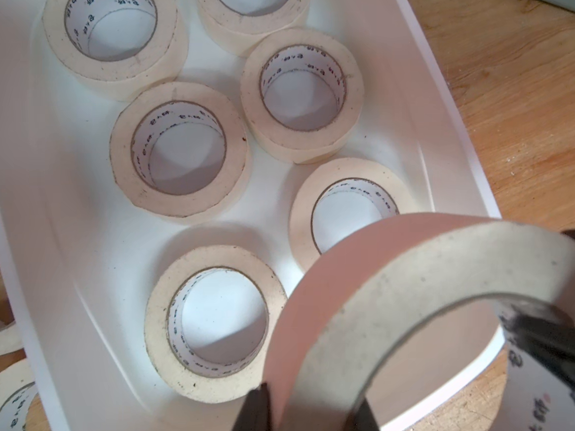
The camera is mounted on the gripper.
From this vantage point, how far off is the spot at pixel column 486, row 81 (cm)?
35.9 cm
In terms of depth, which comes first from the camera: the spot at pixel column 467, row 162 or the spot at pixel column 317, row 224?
The spot at pixel column 467, row 162
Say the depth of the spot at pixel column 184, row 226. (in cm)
31.5 cm
